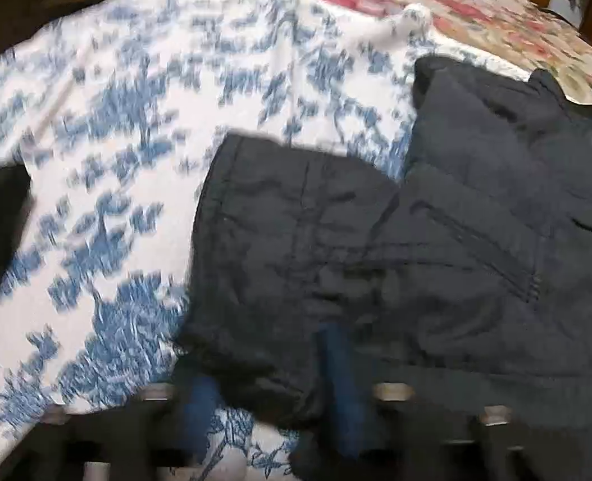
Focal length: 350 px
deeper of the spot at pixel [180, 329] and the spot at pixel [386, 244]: spot at pixel [386, 244]
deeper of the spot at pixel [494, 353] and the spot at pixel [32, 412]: spot at pixel [494, 353]
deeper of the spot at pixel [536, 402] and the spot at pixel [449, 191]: spot at pixel [449, 191]
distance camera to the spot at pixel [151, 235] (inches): 5.4
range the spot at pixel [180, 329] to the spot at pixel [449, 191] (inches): 5.1
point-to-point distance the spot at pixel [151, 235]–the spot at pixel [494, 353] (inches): 5.8
